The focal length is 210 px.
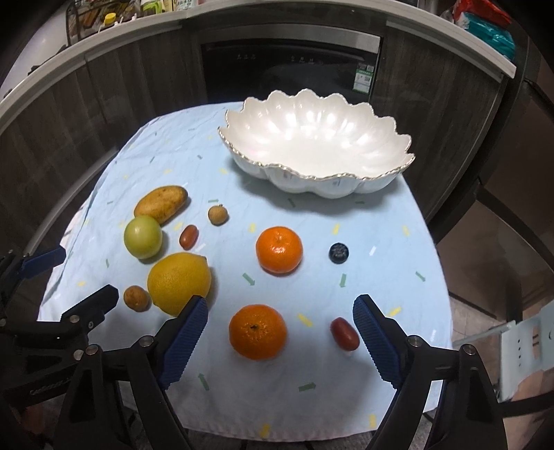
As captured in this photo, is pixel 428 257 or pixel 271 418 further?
pixel 428 257

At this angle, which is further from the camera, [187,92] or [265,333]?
[187,92]

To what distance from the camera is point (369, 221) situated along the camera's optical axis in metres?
0.248

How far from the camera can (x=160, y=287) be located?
151 millimetres

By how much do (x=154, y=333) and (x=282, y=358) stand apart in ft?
0.410

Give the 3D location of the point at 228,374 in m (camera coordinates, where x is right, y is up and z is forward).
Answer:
(-0.045, -0.117, 0.153)

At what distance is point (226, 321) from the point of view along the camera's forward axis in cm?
18.2

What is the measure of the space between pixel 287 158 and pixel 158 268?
0.240 meters

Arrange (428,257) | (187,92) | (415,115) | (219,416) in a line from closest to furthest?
(219,416)
(428,257)
(415,115)
(187,92)

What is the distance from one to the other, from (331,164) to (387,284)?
193 mm

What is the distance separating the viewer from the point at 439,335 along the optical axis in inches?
6.40

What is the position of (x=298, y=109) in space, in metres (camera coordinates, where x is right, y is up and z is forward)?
(0.034, 0.246, 0.354)

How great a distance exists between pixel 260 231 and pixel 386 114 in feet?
1.602

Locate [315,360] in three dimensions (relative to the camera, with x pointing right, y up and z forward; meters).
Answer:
(0.031, -0.106, 0.162)

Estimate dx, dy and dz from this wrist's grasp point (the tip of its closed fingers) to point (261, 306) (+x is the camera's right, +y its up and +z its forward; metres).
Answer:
(-0.017, -0.018, 0.038)

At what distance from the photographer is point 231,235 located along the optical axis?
23.7 centimetres

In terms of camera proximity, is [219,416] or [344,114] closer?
[219,416]

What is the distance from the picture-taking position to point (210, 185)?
0.285 m

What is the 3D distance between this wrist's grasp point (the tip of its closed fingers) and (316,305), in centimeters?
7.6

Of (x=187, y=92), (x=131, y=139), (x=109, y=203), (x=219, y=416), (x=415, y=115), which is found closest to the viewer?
(x=219, y=416)

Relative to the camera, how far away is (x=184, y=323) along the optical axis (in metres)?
0.082

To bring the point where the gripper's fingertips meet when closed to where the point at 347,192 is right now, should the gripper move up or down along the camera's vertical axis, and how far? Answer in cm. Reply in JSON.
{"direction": "up", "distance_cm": 8.6}

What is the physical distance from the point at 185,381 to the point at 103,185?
36.1 cm

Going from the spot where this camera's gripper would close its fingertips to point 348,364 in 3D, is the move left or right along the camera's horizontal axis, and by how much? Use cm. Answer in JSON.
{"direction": "right", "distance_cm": 5.9}

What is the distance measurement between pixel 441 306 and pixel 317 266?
0.505 ft

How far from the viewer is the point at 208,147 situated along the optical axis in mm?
338

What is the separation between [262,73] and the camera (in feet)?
1.674
